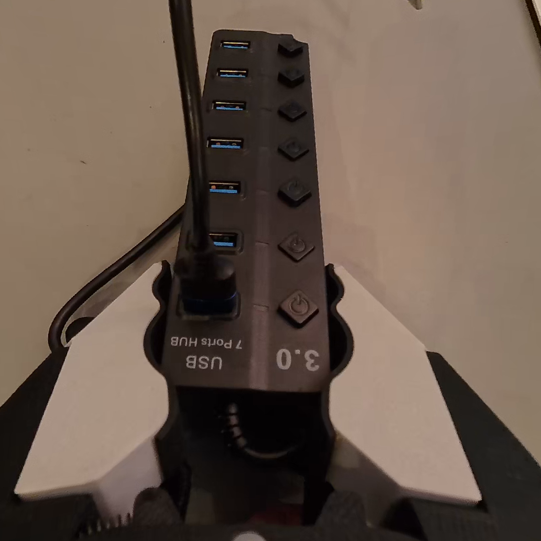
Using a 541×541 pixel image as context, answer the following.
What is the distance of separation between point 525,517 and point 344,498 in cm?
2.8

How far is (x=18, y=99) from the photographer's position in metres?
0.184

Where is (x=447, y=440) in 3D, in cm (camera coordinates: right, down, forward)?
(3.3, 3.3, 6.9)

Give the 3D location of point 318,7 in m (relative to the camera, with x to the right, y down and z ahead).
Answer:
(0.025, -0.144, 0.225)

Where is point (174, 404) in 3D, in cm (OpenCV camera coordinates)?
(-2.0, 2.8, 7.2)

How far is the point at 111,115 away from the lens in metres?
0.185

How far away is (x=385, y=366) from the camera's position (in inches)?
3.42

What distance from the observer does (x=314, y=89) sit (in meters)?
0.203

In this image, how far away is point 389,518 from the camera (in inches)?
2.46

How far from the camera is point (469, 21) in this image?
231 mm

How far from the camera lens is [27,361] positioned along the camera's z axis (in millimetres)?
137

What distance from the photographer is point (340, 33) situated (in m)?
0.219

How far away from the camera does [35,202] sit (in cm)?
16.4
